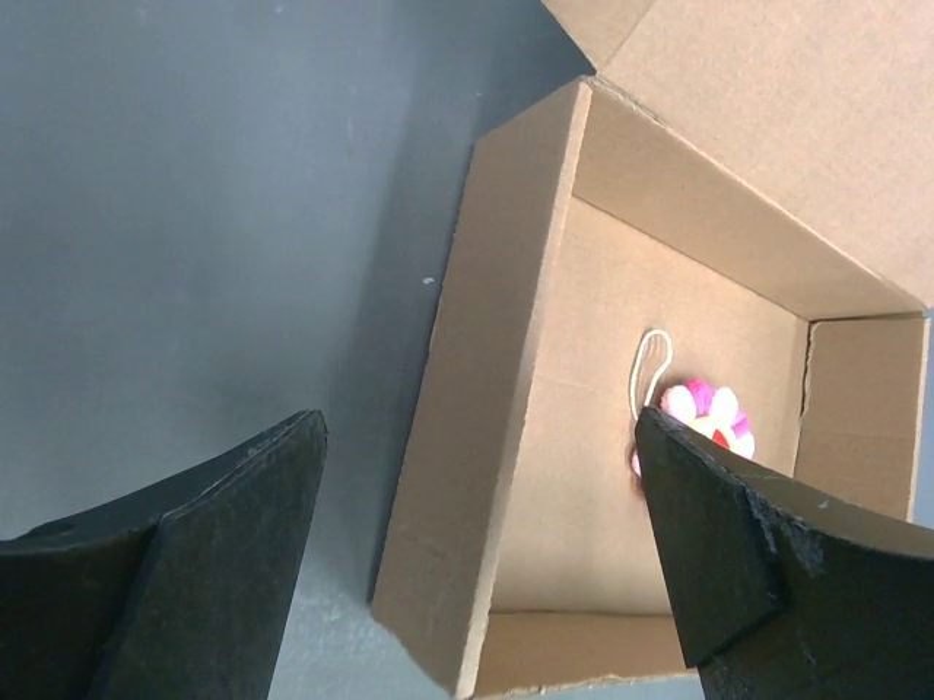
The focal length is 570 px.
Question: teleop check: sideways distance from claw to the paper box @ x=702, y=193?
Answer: Right: 3.5 inches.

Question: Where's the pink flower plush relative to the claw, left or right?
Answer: Right.

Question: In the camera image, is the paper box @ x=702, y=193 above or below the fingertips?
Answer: Above.

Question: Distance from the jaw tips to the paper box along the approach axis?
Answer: About 4.5 inches.

